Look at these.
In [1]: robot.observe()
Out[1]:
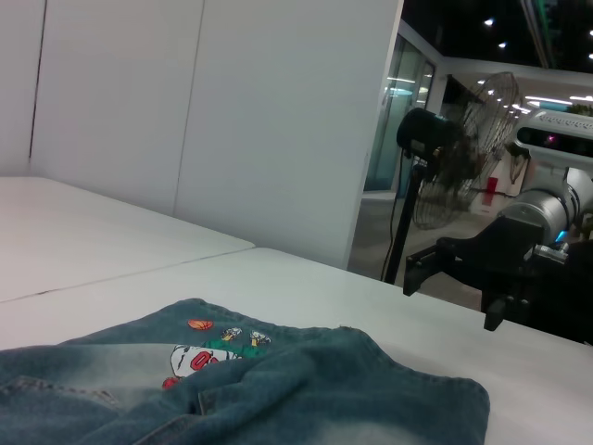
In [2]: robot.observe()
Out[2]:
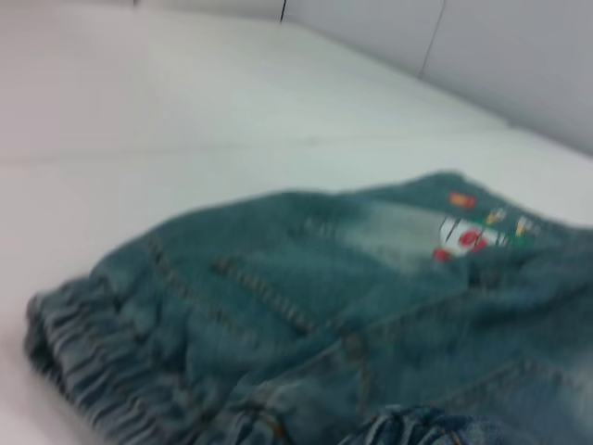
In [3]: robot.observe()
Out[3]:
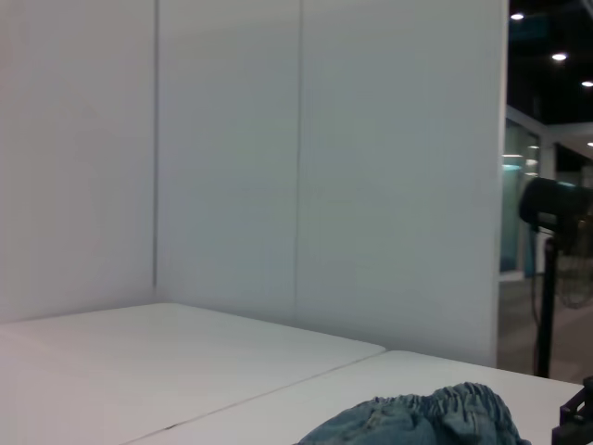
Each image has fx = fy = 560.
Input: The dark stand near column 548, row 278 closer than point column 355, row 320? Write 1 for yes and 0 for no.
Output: 0
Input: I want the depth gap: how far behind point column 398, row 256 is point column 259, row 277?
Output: by 182 millimeters
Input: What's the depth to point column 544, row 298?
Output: 1606 millimeters.
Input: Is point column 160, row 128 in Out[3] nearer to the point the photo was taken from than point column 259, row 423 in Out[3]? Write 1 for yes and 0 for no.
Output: 0
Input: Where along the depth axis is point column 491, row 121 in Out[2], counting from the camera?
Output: Point column 491, row 121 in Out[2] sits about 957 millimeters away.
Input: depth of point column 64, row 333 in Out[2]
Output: 261 millimeters.
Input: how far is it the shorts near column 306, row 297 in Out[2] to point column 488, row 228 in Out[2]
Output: Close to 256 millimeters.
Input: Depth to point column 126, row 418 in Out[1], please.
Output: About 375 millimeters from the camera.
